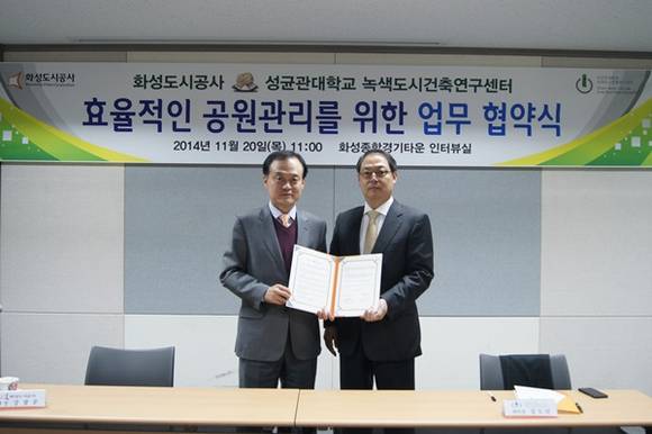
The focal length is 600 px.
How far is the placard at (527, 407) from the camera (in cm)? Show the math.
Edge pixels: (502, 408), (557, 408)
Real size ≈ 20.3 cm
Size in pixels = 557 - 502 = 55 px
Distance = focal length · real size / size in pixels = 600 · 20.3 / 55 = 221.5 cm
